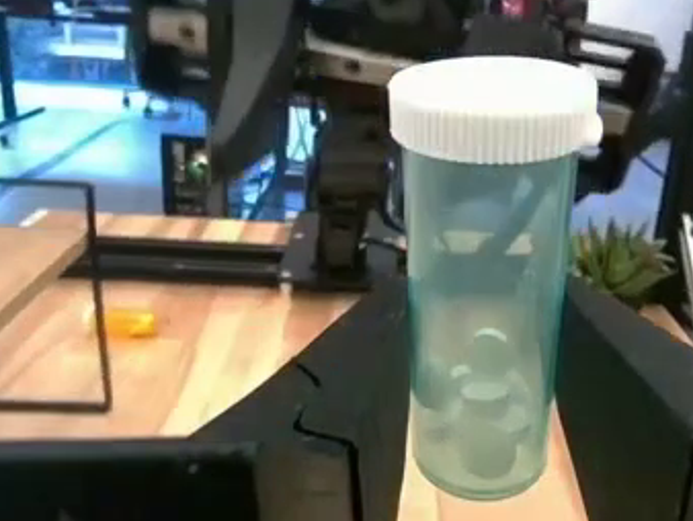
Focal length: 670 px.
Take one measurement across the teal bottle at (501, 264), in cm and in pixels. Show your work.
True span: about 6.8 cm
Endpoints: (491, 59), (513, 495)
Apparent span = sqrt((513 - 491)^2 + (495 - 59)^2) = 437 px
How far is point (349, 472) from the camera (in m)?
0.057
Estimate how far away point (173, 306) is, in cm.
66.6
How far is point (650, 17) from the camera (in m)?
3.909
